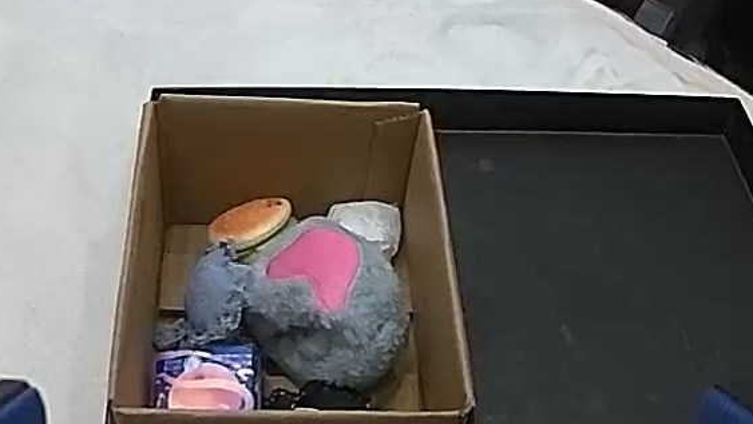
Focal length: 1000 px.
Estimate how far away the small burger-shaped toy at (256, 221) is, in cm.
51.1
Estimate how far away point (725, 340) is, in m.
0.512
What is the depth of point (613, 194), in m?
0.593
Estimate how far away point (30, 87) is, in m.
0.645
